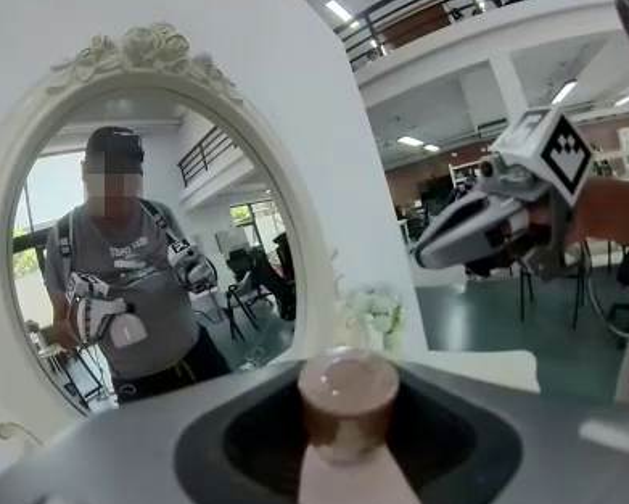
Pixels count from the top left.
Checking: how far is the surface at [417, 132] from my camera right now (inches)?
Roughly 145.9 inches.
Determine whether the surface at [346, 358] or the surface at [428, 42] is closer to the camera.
The surface at [346, 358].
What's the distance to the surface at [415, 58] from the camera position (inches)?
Roughly 79.3 inches.
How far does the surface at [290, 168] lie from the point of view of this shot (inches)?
Roughly 18.5 inches.
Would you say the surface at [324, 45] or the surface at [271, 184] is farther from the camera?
The surface at [324, 45].
